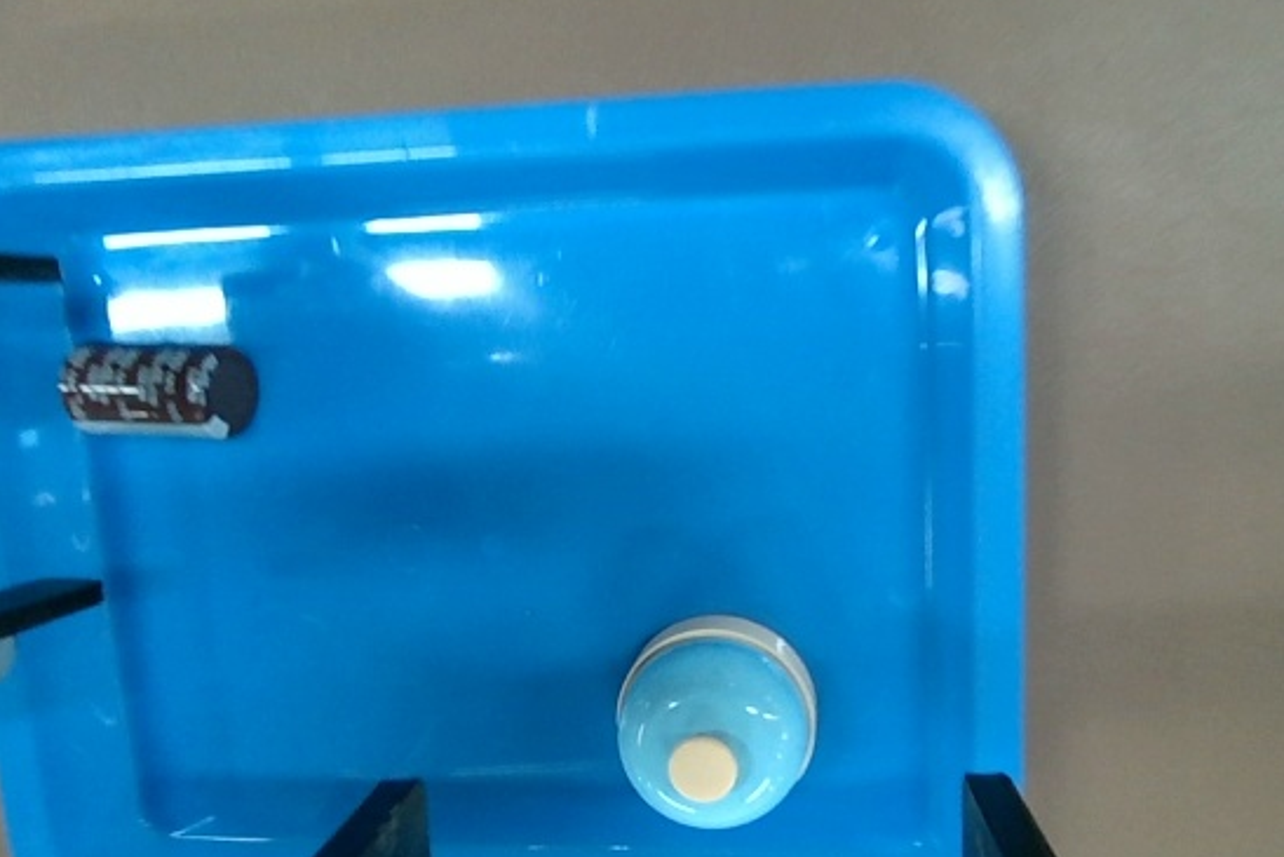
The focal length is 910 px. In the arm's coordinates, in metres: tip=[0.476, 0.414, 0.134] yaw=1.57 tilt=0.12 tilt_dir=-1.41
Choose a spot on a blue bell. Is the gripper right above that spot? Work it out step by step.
Blue bell: at (717, 719)
Spot straight below the gripper: (767, 589)
Gap right in the image ≈ -0.012 m
Gap up in the image ≈ -0.030 m
Image right, in the arm's axes = (cos(yaw), sin(yaw)) = (cos(1.57), sin(1.57)) = (0.001, 1.000)
Image up, in the arm's axes = (-sin(yaw), cos(yaw)) = (-1.000, 0.001)
Move = gap right × image right + gap up × image up = -0.012 × (0.001, 1.000) + (-0.030) × (-1.000, 0.001) = (0.030, -0.012) m
Target = tip + move = (0.476, 0.414) + (0.030, -0.012) = (0.506, 0.402) m
Length of the move = √(0.030² + (-0.012)²) = 0.032 m
Lined up (within 0.02 m)? 0.032 ≥ 0.02, so no
